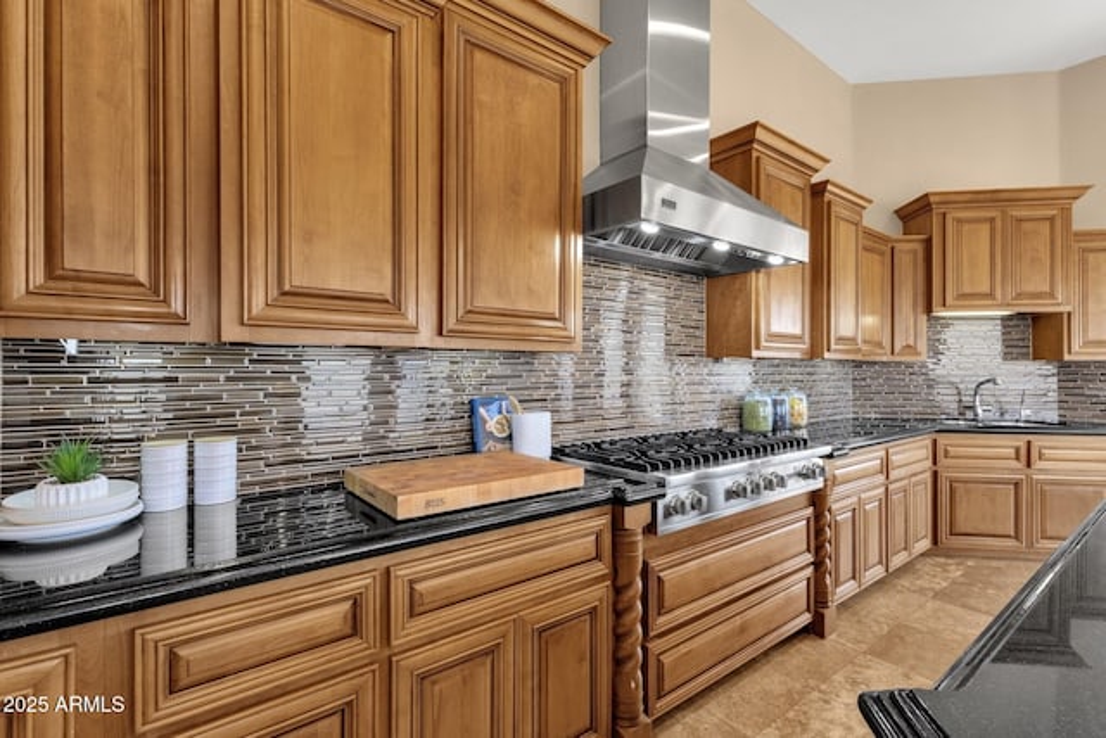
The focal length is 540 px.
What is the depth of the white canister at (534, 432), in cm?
201.8
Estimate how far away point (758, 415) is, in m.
3.10
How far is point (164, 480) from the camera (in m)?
1.35
